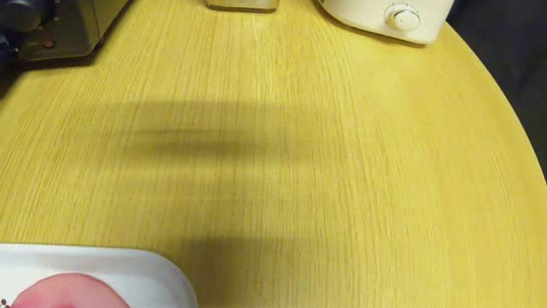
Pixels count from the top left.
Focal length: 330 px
The camera depth at the spot at pixel (294, 35) is 30 cm.
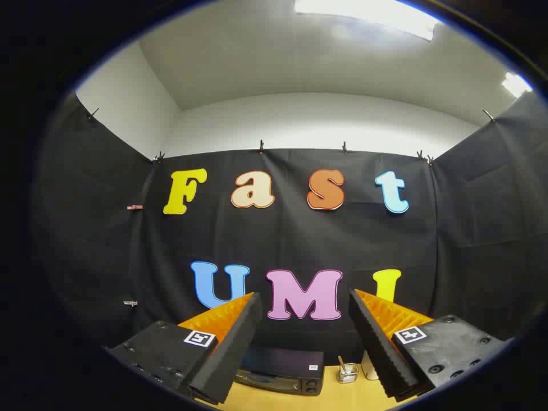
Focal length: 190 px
The camera depth at the spot at pixel (307, 91) is 187 cm.
